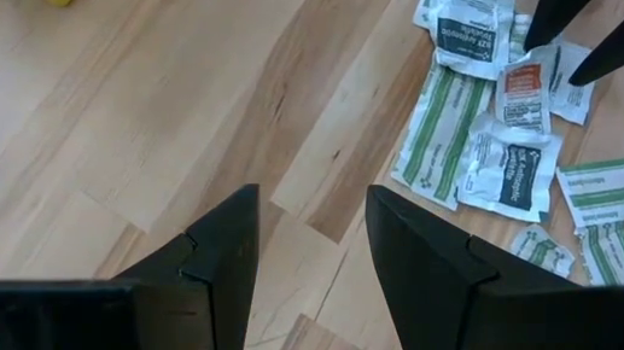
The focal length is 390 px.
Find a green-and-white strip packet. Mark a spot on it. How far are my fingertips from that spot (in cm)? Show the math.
Where the fingertips would meet: pixel (314, 206), depth ~ 11.0 cm
Green-and-white strip packet: pixel (611, 188), depth ~ 22.7 cm
Ahead = object depth - fingertip depth = 22.7 - 11.0 = 11.7 cm
Right of the fingertips ~ 18.6 cm
Down from the fingertips ~ 1.1 cm
Straight-line distance = sqrt(ahead**2 + right**2 + down**2) = sqrt(11.7**2 + 18.6**2 + 1.1**2) = 22.0 cm
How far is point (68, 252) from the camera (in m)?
0.197
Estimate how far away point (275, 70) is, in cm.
22.4
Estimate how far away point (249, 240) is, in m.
0.087
